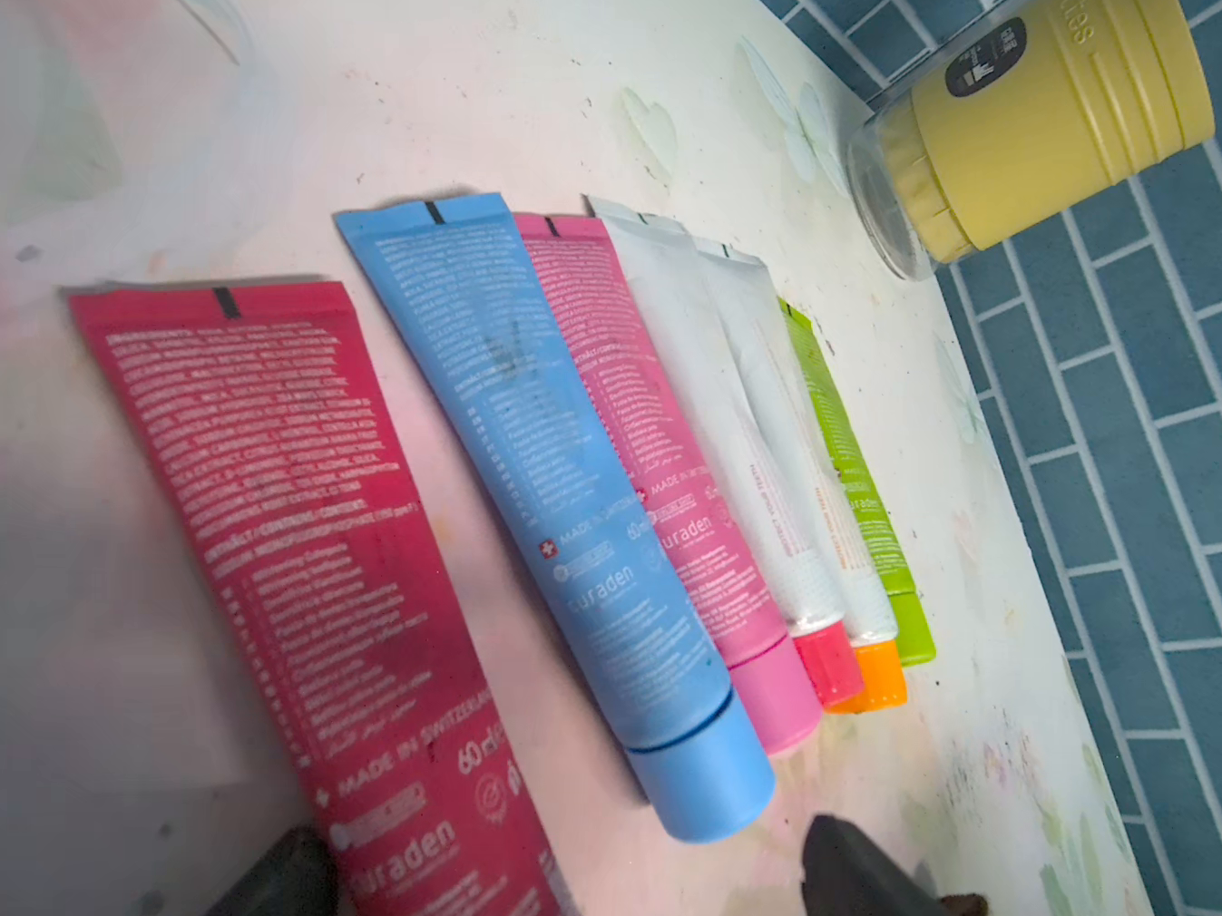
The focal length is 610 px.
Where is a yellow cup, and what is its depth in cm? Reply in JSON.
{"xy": [1036, 110], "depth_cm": 33.5}
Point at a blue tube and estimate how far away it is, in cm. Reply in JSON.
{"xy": [566, 488], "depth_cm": 13.6}
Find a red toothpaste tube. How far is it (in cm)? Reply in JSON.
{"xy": [301, 543], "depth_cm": 9.8}
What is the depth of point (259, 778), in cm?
9.6
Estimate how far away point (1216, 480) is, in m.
0.449
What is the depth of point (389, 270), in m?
0.136
